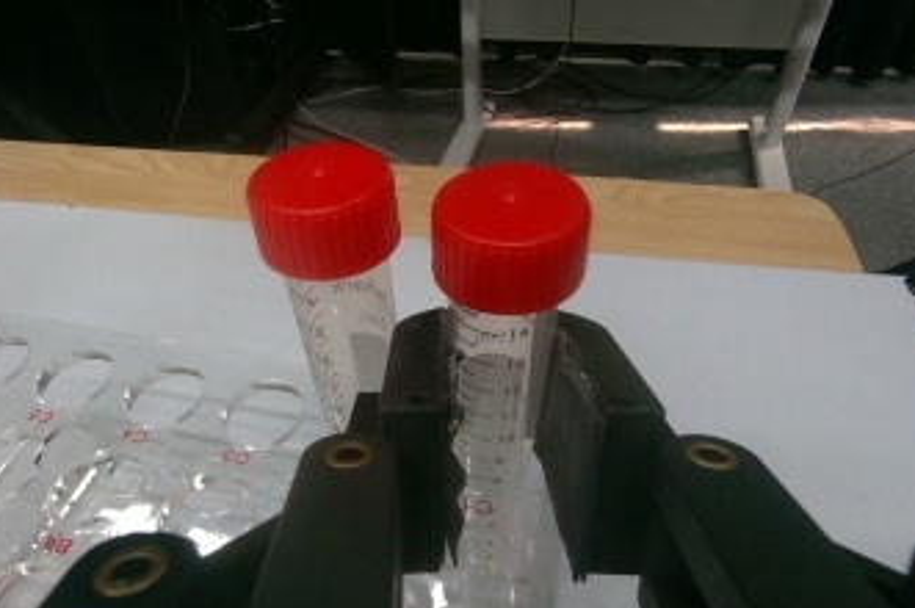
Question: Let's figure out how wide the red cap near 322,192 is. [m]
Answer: 0.020 m

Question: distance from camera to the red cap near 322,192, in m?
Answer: 0.080 m

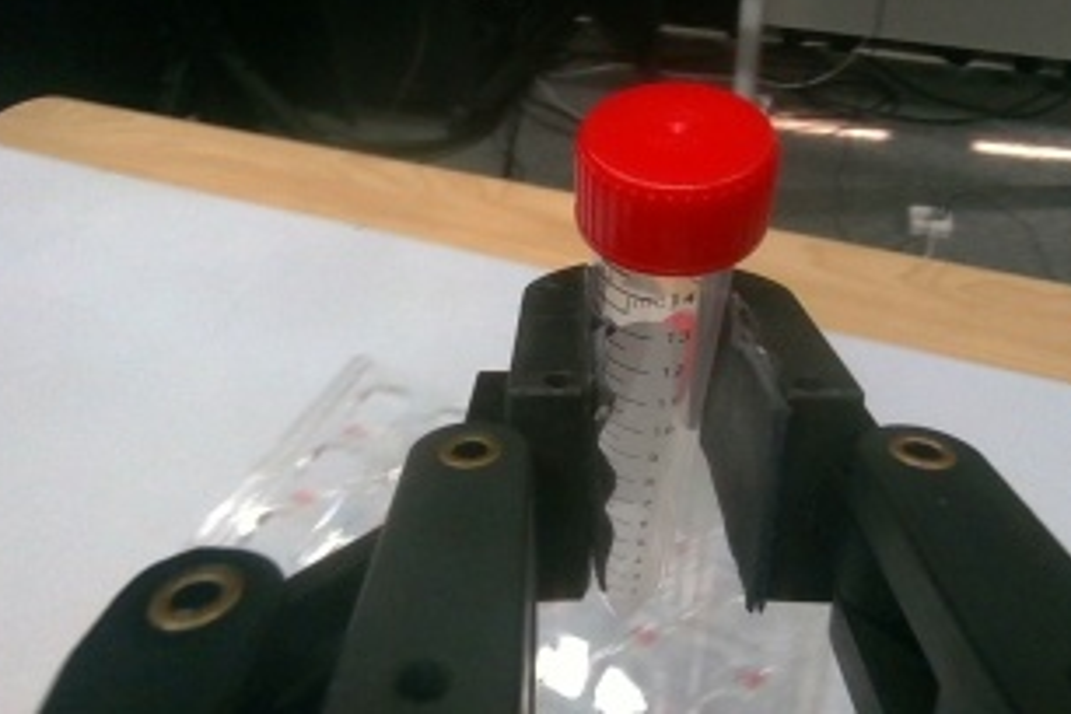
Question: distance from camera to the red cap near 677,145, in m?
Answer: 0.064 m

